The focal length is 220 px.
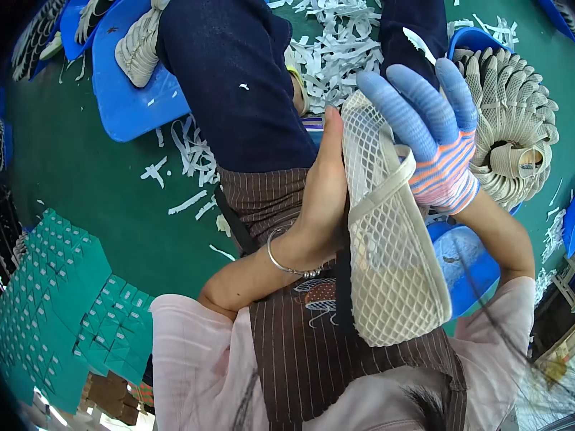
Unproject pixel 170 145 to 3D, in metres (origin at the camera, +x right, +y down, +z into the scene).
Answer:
(-0.427, -0.254, 0.691)

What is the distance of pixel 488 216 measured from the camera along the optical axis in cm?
17.0

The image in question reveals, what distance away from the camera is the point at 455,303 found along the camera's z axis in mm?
1011

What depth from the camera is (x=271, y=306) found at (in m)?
0.22

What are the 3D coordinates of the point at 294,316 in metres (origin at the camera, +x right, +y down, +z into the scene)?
(0.006, 0.101, 0.206)

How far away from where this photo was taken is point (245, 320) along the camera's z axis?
0.703ft

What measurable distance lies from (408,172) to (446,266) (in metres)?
1.05

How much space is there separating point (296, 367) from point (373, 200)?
15.0cm

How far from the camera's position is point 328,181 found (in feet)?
0.49

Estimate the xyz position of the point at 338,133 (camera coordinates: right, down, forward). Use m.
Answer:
(0.038, -0.064, 0.158)

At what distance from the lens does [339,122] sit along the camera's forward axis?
0.16 m

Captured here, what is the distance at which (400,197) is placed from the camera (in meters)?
0.12

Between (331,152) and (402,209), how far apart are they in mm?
67

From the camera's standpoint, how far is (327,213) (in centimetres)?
15.1

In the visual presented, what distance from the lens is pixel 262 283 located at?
23.6 centimetres
